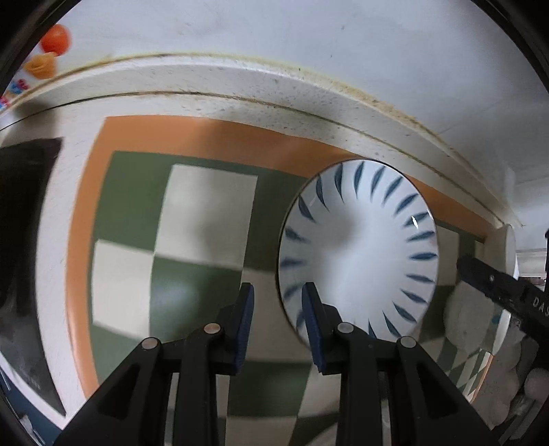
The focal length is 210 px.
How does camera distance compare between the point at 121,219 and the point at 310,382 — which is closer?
the point at 121,219

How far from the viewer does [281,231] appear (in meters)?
0.17

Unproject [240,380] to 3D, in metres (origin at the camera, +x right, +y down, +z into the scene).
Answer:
(-0.035, 0.135, 0.157)

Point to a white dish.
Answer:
(510,247)

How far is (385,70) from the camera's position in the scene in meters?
0.12

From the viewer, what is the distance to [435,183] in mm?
229

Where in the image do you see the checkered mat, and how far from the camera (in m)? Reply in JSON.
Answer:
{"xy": [206, 213], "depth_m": 0.165}

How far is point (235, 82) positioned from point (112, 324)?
0.827 feet

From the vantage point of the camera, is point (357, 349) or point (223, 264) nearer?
point (357, 349)

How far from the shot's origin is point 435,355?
21.2cm

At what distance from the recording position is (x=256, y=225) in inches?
6.79

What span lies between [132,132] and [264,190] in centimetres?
14.6

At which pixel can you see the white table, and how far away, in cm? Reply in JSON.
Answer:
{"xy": [238, 109], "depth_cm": 17.6}

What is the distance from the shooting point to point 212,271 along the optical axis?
0.16 meters

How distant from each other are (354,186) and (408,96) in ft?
0.37

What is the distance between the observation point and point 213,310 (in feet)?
0.52

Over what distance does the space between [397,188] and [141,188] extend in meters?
0.24

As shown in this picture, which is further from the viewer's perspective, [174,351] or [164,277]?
[164,277]

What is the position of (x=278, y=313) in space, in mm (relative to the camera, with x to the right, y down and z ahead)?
(1, 68, 170)

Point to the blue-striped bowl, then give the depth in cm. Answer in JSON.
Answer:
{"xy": [359, 250], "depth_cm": 18.3}

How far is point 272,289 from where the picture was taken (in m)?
0.17
